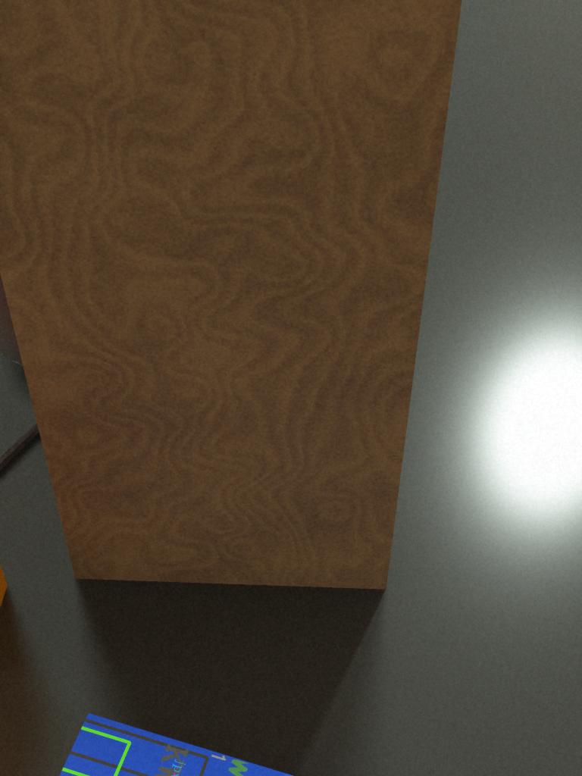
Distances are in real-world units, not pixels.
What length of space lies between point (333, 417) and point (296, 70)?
183 millimetres

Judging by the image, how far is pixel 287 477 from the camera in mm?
559

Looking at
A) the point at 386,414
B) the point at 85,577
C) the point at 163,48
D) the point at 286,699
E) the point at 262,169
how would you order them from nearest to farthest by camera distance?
1. the point at 163,48
2. the point at 262,169
3. the point at 386,414
4. the point at 286,699
5. the point at 85,577

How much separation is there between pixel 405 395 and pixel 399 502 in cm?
17.3

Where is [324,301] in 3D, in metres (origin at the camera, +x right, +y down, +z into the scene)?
(0.014, -0.036, 0.470)

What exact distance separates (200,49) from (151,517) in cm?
27.5

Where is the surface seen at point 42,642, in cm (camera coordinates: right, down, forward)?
(-13.3, 13.6, 60.7)

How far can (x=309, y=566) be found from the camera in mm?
617

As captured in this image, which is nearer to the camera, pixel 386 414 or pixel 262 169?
pixel 262 169

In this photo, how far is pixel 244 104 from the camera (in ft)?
1.313

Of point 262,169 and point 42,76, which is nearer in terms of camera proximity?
point 42,76

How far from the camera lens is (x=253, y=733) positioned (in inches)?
22.59

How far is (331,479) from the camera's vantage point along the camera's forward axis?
1.832 ft

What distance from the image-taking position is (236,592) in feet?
2.062

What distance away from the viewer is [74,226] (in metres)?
0.444

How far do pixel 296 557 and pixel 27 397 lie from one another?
0.215m

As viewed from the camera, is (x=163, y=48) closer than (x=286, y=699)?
Yes

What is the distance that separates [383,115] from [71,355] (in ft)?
0.595

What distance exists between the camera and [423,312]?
77.9cm

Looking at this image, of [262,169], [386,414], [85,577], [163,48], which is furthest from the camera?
[85,577]

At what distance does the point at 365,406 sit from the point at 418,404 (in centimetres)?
21.1

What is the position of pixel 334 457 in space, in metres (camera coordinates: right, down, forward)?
(0.021, 0.033, 0.546)

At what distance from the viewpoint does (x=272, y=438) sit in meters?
0.537
